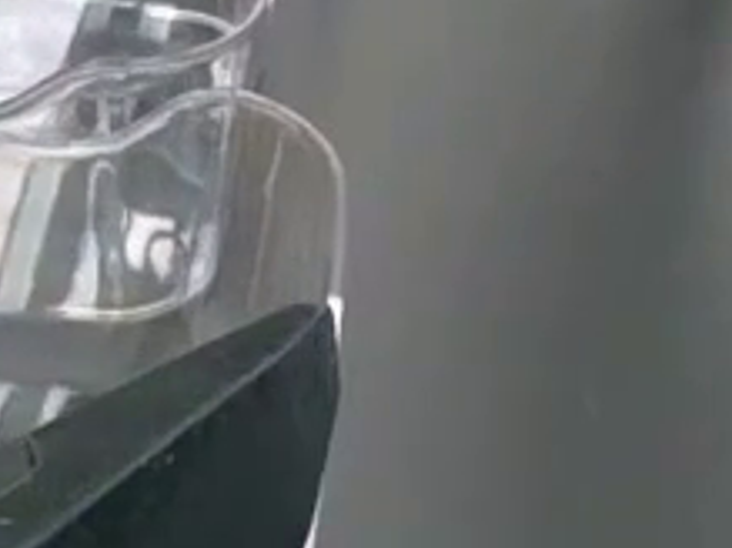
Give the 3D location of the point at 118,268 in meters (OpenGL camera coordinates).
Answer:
(-0.071, 0.003, -0.349)

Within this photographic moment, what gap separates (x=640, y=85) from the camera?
42.8 cm

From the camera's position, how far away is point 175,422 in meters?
0.083

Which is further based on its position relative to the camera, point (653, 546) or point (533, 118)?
point (533, 118)

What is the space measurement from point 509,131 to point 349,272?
0.091m

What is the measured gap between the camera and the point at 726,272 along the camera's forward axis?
36.7 centimetres

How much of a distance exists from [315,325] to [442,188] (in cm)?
28.1

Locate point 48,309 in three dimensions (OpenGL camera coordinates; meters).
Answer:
(-0.087, -0.009, -0.338)

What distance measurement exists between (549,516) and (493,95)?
0.581ft

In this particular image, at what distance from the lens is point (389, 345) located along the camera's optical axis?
13.33 inches

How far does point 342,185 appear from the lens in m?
0.376

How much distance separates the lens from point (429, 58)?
0.427 m

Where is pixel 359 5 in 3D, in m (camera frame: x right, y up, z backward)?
(-0.002, 0.109, -0.444)

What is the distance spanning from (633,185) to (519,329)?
84 mm

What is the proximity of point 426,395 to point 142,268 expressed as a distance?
94 mm

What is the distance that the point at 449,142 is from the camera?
15.68 inches

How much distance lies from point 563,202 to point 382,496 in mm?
131

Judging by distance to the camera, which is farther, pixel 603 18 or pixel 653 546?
pixel 603 18

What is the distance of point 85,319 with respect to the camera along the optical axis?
0.337 metres

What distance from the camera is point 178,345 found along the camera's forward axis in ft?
1.091
